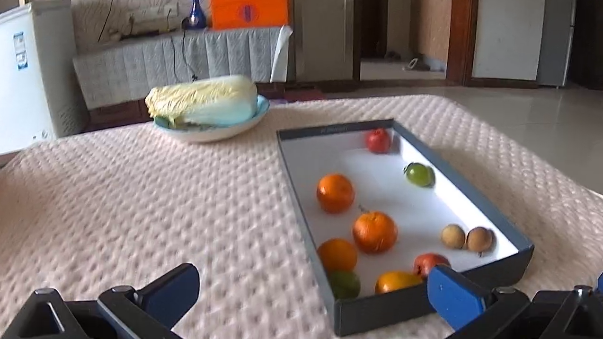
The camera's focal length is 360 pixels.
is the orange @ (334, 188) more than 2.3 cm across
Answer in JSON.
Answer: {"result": true}
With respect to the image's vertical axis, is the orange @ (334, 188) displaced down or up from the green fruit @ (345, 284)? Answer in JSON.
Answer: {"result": "up"}
